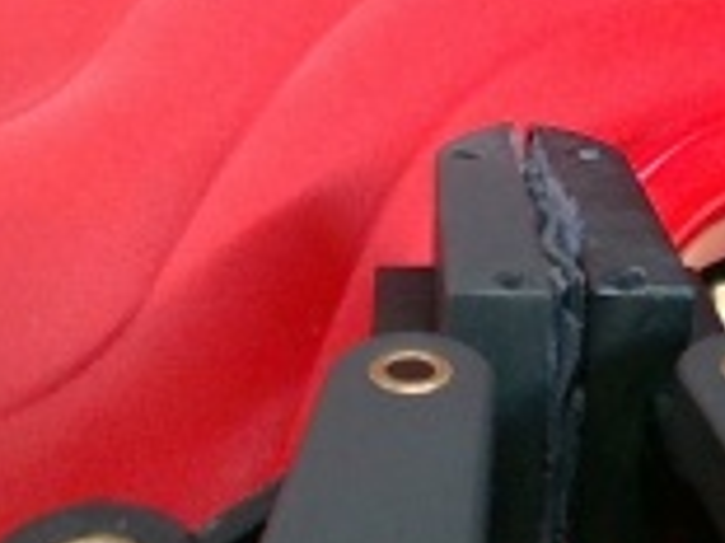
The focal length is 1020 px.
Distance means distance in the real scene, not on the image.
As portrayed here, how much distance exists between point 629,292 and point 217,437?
0.045 meters

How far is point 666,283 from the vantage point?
7.7 centimetres

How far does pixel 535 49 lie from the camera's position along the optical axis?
12.6cm

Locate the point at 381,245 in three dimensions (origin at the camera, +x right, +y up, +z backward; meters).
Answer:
(0.002, 0.003, -0.102)

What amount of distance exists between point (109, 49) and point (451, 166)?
0.039 meters

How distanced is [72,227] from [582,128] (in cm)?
6.1

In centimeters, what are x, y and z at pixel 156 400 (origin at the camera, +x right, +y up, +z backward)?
(-2.0, -1.3, -10.5)

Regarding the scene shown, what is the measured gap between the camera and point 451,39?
0.400 feet

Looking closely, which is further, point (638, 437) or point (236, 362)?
point (236, 362)

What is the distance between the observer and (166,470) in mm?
104

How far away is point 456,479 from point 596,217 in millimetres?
33

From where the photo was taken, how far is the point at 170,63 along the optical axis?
10.8 cm

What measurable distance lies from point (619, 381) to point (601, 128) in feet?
0.185

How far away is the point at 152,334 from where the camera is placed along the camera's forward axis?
10.4 cm

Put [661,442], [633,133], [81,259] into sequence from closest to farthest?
1. [661,442]
2. [81,259]
3. [633,133]

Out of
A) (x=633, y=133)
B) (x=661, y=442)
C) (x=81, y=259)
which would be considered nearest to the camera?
(x=661, y=442)

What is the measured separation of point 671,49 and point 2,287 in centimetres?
9.0

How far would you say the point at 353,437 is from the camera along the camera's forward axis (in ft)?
0.215

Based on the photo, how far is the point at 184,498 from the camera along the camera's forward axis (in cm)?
10.2

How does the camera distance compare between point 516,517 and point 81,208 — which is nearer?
point 516,517

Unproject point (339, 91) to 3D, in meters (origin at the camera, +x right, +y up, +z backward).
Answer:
(-0.003, 0.021, -0.115)

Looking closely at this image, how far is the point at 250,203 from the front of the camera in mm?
109
